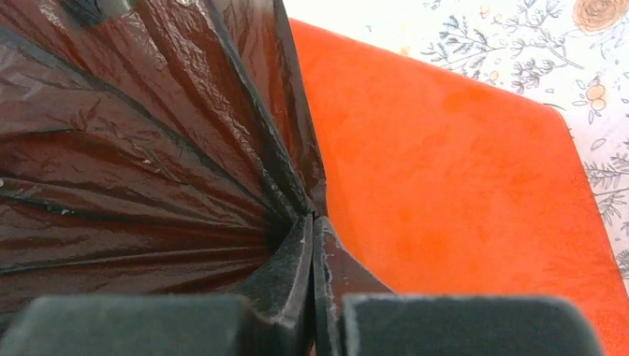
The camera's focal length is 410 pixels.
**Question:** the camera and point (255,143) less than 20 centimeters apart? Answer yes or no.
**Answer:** Yes

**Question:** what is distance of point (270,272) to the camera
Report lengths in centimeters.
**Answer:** 9.1 centimeters

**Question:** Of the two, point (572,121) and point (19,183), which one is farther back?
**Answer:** Point (572,121)

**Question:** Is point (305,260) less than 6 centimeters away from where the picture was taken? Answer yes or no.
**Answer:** No

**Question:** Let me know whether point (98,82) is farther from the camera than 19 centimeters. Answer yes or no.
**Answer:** No

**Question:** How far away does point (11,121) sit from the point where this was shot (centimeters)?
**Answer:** 13.1 centimeters

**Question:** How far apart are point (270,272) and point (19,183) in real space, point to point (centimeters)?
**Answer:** 9.6 centimeters

